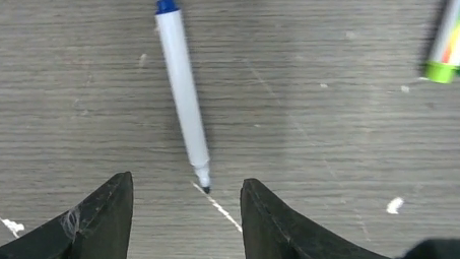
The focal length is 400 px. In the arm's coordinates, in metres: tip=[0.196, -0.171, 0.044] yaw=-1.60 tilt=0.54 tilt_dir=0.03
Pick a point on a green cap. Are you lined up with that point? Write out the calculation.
Green cap: at (439, 72)
Going straight down, the gripper lands at: (185, 149)
Error right in the image ≈ 0.101 m
Error up in the image ≈ 0.038 m
Image right, in the arm's axes = (cos(yaw), sin(yaw)) = (cos(-1.60), sin(-1.60)) = (-0.029, -1.000)
Image up, in the arm's axes = (-sin(yaw), cos(yaw)) = (1.000, -0.029)
Move = error right × image right + error up × image up = 0.101 × (-0.029, -1.000) + 0.038 × (1.000, -0.029) = (0.035, -0.102) m
Goal = tip + move = (0.196, -0.171) + (0.035, -0.102) = (0.231, -0.273) m
Distance to move = √(0.035² + (-0.102)²) = 0.108 m
Lined up (within 0.02 m)? 0.108 ≥ 0.02, so no
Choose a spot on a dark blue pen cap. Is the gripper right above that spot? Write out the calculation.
Dark blue pen cap: at (166, 6)
Going straight down, the gripper lands at: (185, 149)
Error right in the image ≈ -0.008 m
Error up in the image ≈ 0.061 m
Image right, in the arm's axes = (cos(yaw), sin(yaw)) = (cos(-1.60), sin(-1.60)) = (-0.029, -1.000)
Image up, in the arm's axes = (-sin(yaw), cos(yaw)) = (1.000, -0.029)
Move = error right × image right + error up × image up = -0.008 × (-0.029, -1.000) + 0.061 × (1.000, -0.029) = (0.061, 0.006) m
Goal = tip + move = (0.196, -0.171) + (0.061, 0.006) = (0.257, -0.165) m
Distance to move = √(0.061² + 0.006²) = 0.061 m
Lined up (within 0.02 m)? 0.061 ≥ 0.02, so no
